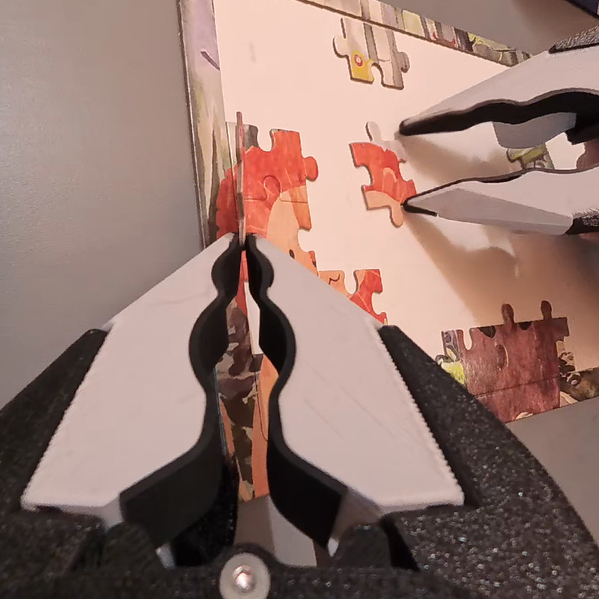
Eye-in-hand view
the spot at (127,164) z distance from camera (millimetres): 150
the spot at (2,211)-the spot at (414,23) closer to camera: spot at (2,211)
the spot at (366,219) distance to camera (millimetres): 208
